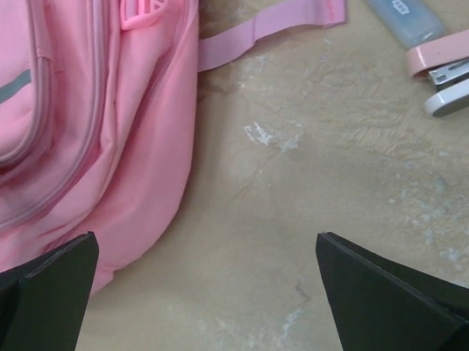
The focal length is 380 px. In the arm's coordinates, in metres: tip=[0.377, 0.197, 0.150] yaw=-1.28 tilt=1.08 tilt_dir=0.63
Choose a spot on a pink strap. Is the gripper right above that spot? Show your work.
Pink strap: pixel (313, 9)
Where the gripper would land: (312, 238)
Gap right in the picture ≈ 0.017 m
Gap up in the picture ≈ 0.164 m
Picture right, in the arm's axes = (cos(yaw), sin(yaw)) = (cos(-1.28), sin(-1.28)) = (0.287, -0.958)
Picture up, in the arm's axes = (-sin(yaw), cos(yaw)) = (0.958, 0.287)
Move = gap right · picture right + gap up · picture up = 0.017 · (0.287, -0.958) + 0.164 · (0.958, 0.287) = (0.162, 0.031) m
New position = tip + move = (0.377, 0.197) + (0.162, 0.031) = (0.539, 0.228) m
Length of the move = √(0.162² + 0.031²) = 0.165 m
Lined up (within 0.02 m)? 0.165 ≥ 0.02, so no
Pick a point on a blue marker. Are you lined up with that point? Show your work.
Blue marker: pixel (414, 23)
Where the gripper would land: (312, 238)
Gap right in the picture ≈ 0.080 m
Gap up in the picture ≈ 0.130 m
Picture right, in the arm's axes = (cos(yaw), sin(yaw)) = (cos(-1.28), sin(-1.28)) = (0.287, -0.958)
Picture up, in the arm's axes = (-sin(yaw), cos(yaw)) = (0.958, 0.287)
Move = gap right · picture right + gap up · picture up = 0.080 · (0.287, -0.958) + 0.130 · (0.958, 0.287) = (0.147, -0.039) m
New position = tip + move = (0.377, 0.197) + (0.147, -0.039) = (0.524, 0.158) m
Length of the move = √(0.147² + (-0.039)²) = 0.152 m
Lined up (within 0.02 m)? 0.152 ≥ 0.02, so no
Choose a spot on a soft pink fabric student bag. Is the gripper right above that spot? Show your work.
Soft pink fabric student bag: pixel (49, 46)
Where the gripper would land: (312, 238)
Gap right in the picture ≈ -0.139 m
Gap up in the picture ≈ 0.131 m
Picture right, in the arm's axes = (cos(yaw), sin(yaw)) = (cos(-1.28), sin(-1.28)) = (0.287, -0.958)
Picture up, in the arm's axes = (-sin(yaw), cos(yaw)) = (0.958, 0.287)
Move = gap right · picture right + gap up · picture up = -0.139 · (0.287, -0.958) + 0.131 · (0.958, 0.287) = (0.086, 0.171) m
New position = tip + move = (0.377, 0.197) + (0.086, 0.171) = (0.463, 0.368) m
Length of the move = √(0.086² + 0.171²) = 0.191 m
Lined up (within 0.02 m)? 0.191 ≥ 0.02, so no
